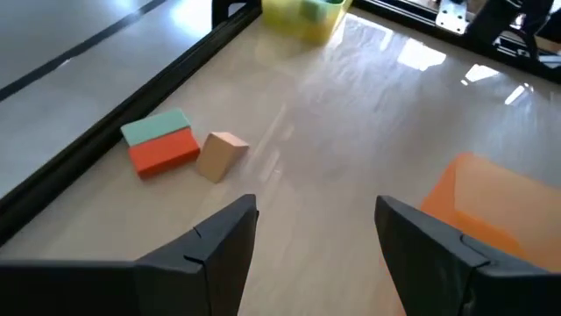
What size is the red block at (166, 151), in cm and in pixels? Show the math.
Actual size ~ 6.0 cm
Opposite edges: (133, 164), (195, 141)
Size in the image = sqrt((195 - 133)**2 + (164 - 141)**2) = 66 px
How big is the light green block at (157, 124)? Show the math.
Actual size ~ 6.1 cm
Opposite edges: (124, 136), (184, 116)
Size in the image = sqrt((184 - 124)**2 + (136 - 116)**2) = 63 px
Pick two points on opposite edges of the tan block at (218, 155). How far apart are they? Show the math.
Actual size ~ 3.4 cm
Opposite edges: (203, 145), (233, 165)
Size in the image = sqrt((233 - 203)**2 + (165 - 145)**2) = 36 px
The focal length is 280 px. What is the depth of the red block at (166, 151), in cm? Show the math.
Distance from the camera = focal length * actual size / size in the image = 280 * 6.0 / 66 = 25.5 cm
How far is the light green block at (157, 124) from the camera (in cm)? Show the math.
Distance from the camera = focal length * actual size / size in the image = 280 * 6.1 / 63 = 27.1 cm
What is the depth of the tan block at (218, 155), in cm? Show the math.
Distance from the camera = focal length * actual size / size in the image = 280 * 3.4 / 36 = 26.4 cm
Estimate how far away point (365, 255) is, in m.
0.258
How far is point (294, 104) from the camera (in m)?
0.358
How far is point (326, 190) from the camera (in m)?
0.293
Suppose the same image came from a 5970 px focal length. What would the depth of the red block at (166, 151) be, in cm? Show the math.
Distance from the camera = focal length * actual size / size in the image = 5970 * 6.0 / 66 = 542.7 cm
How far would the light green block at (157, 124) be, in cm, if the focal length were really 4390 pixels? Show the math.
Distance from the camera = focal length * actual size / size in the image = 4390 * 6.1 / 63 = 425.1 cm
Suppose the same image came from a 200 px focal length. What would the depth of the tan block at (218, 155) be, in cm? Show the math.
Distance from the camera = focal length * actual size / size in the image = 200 * 3.4 / 36 = 18.9 cm
